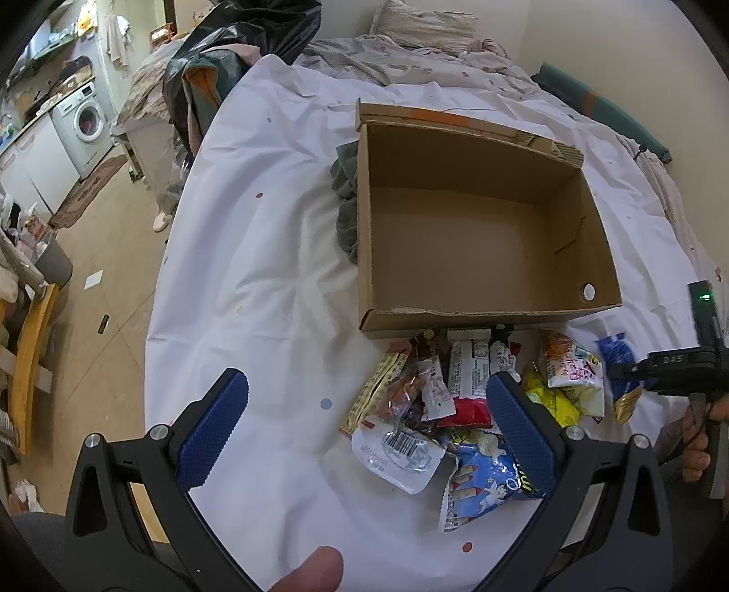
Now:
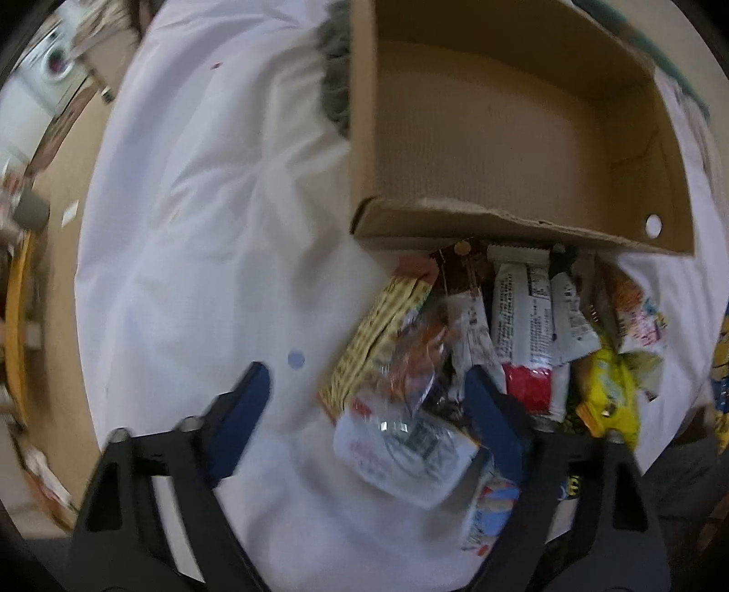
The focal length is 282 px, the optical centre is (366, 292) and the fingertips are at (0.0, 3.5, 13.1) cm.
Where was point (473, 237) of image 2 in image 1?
[436, 327]
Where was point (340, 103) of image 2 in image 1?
[351, 238]
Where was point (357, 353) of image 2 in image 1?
[364, 397]
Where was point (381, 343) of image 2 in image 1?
[379, 388]
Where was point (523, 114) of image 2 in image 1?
[477, 232]
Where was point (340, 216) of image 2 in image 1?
[353, 318]
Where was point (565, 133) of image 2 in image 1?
[512, 236]
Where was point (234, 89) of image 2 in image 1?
[276, 221]
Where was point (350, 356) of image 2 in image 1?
[360, 399]
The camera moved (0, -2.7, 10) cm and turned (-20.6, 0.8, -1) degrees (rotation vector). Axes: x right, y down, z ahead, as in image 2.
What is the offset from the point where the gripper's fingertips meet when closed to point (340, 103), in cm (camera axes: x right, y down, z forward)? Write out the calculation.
In image 1: (351, 238)
Lens distortion: too large to triangulate
Depth by eye ≈ 17.6 cm
Right of the camera ≈ -1.9 cm
Down from the camera ≈ -14.2 cm
From the fingertips = (right, down, depth) − fingertips = (-1.9, -14.2, 17.6) − (0.0, 3.5, 13.1) = (-1.9, -17.7, 4.5) cm
Is that point where the fingertips would close? no
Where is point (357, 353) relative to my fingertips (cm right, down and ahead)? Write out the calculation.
In image 1: (364, 397)
Lens distortion: too large to triangulate
Depth by eye ≈ 13.7 cm
Right of the camera = (x − centre x) × depth / focal length = (357 − 366) × 13.7 / 282 = -0.4 cm
Down from the camera = (y − centre y) × depth / focal length = (353 − 292) × 13.7 / 282 = 3.0 cm
From the fingertips = (right, down, depth) − fingertips = (-0.4, 3.0, 13.7) − (0.0, 3.5, 13.1) = (-0.4, -0.5, 0.6) cm
Is that point where the fingertips would close? maybe
